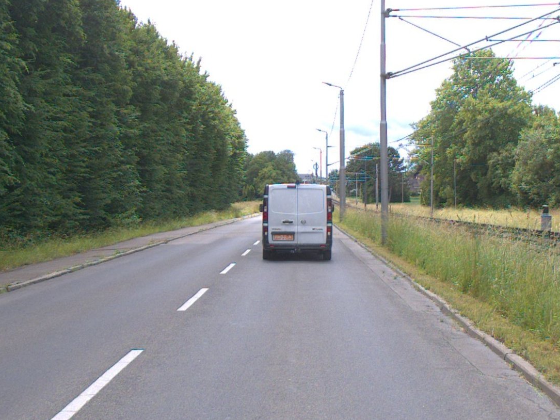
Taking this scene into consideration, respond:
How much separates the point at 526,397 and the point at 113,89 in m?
35.8

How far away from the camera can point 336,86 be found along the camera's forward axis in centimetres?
5668

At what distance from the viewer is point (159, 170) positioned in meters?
49.8

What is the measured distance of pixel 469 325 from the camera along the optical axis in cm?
1041

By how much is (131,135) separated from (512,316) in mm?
35148

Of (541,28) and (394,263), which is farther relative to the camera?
(541,28)

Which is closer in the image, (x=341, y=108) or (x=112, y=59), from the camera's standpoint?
(x=112, y=59)

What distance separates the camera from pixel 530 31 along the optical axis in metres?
26.8

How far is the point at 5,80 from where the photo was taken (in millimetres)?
23904

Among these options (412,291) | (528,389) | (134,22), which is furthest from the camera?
(134,22)

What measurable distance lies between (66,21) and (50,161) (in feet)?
19.2

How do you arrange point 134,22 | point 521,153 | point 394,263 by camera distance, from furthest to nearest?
1. point 521,153
2. point 134,22
3. point 394,263

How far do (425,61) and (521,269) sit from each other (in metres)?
16.8

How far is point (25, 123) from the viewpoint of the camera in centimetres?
2768

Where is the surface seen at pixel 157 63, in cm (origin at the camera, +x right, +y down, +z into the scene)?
(-702, -800, 4794)

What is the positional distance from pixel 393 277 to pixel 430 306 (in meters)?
4.73

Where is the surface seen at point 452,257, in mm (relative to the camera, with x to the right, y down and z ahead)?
(3338, 866, 15986)

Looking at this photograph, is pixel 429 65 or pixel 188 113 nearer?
pixel 429 65

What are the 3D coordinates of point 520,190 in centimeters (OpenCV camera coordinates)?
(2291, -180, 7835)

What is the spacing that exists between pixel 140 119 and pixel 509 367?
4197 centimetres

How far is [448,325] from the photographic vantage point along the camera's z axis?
10.5 meters

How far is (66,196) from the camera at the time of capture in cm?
3499

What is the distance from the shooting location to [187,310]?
11.7 metres
